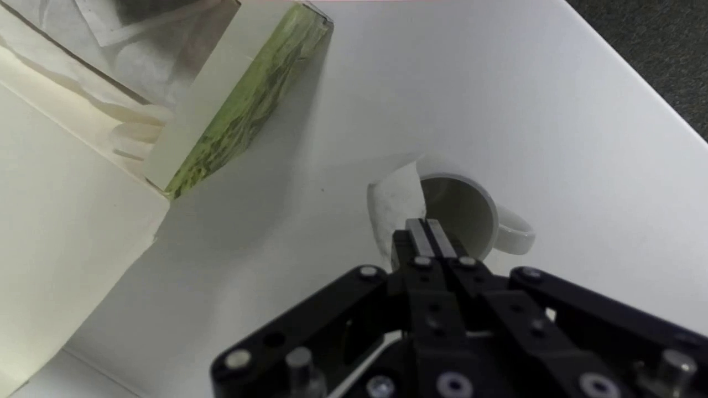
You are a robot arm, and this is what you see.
Which of the two, point 150,309 or point 333,137, is further from the camera? Answer: point 150,309
What's the distance from my viewpoint to point 482,32? Answer: 299 mm
How far is point 362,165 from me, looking through this camera? Answer: 344 mm
How far back from the lens is point 552,100? Answer: 311 mm
point 428,235 further than 100 mm from cam
Return a boolean. Answer: true
How far away from the viewer does point 659,180 sit? Answer: 325 mm
